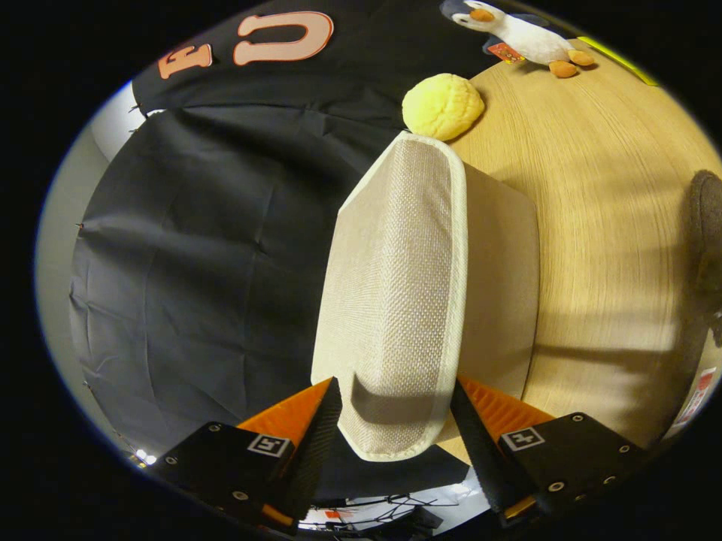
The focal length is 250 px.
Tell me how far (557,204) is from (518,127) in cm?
17.9

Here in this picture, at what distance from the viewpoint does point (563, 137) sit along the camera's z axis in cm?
19.0

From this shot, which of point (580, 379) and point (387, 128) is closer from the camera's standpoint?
point (580, 379)

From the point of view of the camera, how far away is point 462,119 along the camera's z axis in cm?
32.1

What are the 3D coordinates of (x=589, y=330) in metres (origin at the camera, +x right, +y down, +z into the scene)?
(0.228, 0.068, 0.162)

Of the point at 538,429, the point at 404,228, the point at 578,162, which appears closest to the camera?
the point at 538,429

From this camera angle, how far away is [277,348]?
687 mm

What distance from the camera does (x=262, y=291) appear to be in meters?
0.693

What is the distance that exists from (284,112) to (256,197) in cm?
38.7

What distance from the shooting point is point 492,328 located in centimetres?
17.3

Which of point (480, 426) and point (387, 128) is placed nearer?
point (480, 426)

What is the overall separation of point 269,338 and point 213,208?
1.630ft

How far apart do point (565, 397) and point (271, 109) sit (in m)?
1.115

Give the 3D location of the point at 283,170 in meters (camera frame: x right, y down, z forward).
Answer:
(-0.266, -0.377, 0.732)

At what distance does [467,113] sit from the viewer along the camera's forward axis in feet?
1.008

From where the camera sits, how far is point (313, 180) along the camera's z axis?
2.499 feet

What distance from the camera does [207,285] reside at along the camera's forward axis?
650 mm

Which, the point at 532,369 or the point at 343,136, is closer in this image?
the point at 532,369

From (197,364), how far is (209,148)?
0.827 m

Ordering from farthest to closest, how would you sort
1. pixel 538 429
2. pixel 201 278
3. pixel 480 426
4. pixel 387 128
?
1. pixel 387 128
2. pixel 201 278
3. pixel 480 426
4. pixel 538 429

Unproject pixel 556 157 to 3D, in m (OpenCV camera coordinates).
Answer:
(0.243, -0.175, 0.209)

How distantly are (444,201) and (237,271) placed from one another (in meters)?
0.687

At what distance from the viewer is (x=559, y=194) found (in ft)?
0.702
